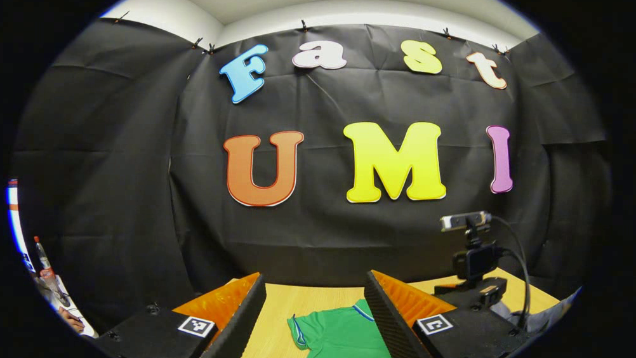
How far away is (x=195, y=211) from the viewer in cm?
64.9

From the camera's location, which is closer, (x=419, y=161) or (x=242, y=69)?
(x=419, y=161)

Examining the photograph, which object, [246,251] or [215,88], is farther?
[215,88]

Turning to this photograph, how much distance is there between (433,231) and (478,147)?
0.37 meters

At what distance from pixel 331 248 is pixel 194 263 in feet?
1.90

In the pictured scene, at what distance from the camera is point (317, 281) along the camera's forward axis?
0.63 m

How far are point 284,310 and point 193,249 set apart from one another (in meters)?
0.47

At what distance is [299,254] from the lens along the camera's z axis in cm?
63.0

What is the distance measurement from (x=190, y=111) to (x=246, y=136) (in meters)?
0.30

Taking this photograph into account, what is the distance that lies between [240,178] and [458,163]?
760 millimetres

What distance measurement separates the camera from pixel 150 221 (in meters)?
0.54

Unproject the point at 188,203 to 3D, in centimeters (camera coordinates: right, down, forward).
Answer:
(-49.2, 9.4, 65.2)

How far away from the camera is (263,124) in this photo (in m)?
0.73

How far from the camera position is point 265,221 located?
65.1cm

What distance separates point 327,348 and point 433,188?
60.1cm

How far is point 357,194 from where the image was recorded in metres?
0.63

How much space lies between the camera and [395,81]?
2.141ft

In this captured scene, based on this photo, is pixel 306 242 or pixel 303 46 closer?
pixel 306 242

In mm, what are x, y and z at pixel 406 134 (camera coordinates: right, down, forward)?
(297, -176, 626)

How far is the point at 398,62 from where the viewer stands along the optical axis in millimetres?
645

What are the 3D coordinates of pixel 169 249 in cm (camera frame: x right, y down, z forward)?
(-57.8, 29.5, 58.7)
